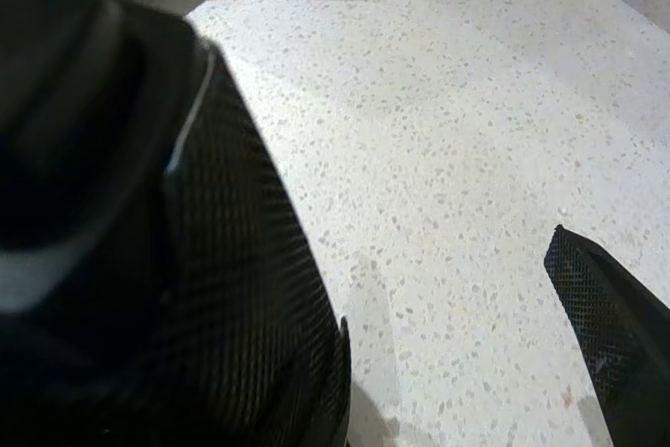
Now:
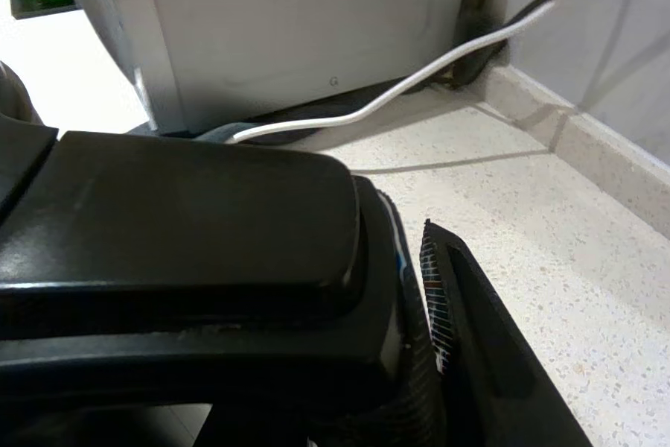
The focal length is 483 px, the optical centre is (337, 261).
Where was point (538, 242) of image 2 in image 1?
[572, 84]
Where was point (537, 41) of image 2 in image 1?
out of view
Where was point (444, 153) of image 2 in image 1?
out of view
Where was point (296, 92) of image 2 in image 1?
out of view
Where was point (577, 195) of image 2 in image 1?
[619, 28]
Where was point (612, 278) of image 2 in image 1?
[666, 128]
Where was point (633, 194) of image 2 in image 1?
out of view
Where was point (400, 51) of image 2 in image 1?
out of view
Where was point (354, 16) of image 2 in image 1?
out of view
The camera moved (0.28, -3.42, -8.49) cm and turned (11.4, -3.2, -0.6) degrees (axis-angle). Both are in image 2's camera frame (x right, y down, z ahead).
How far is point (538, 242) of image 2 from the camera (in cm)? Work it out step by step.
Match in image 1: (572, 84)
Lens distortion: small
Without the rotation = (572, 84) rotated by (-11.4, 3.2, 0.6) degrees = (595, 186)
Shift in x = 595 - 538 = 57 px
Pixels from centre = 595 - 337 = 258 px
Depth = (focal length * move right - pixels from centre * move ahead) / shift = (483 * 0.28 - 258 * (-8.49)) / 57 = (135.24 - (-2190.42)) / 57 = 2325.66 / 57 = 40.8 cm
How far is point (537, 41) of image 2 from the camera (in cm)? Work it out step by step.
Match in image 1: out of view, so can't triangulate
Depth by eye ~ 46.2 cm
